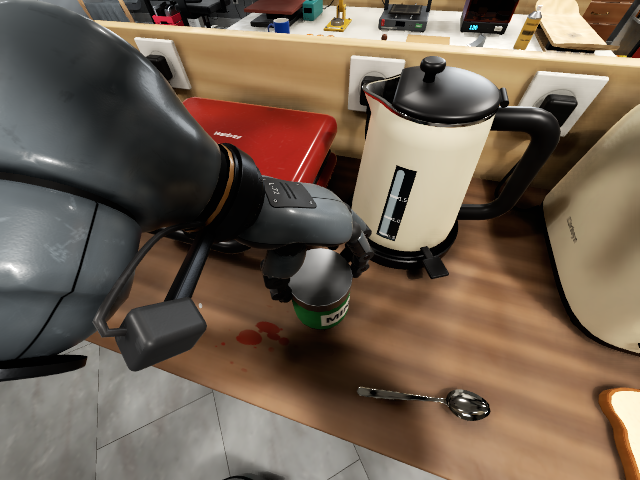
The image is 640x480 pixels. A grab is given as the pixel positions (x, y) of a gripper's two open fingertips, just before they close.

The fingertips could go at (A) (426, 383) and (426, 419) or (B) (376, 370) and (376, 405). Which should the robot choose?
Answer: A

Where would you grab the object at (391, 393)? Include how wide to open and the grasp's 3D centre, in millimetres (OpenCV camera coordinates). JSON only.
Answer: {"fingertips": [[429, 386], [432, 415]], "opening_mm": 27, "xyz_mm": [122, 177, 290]}

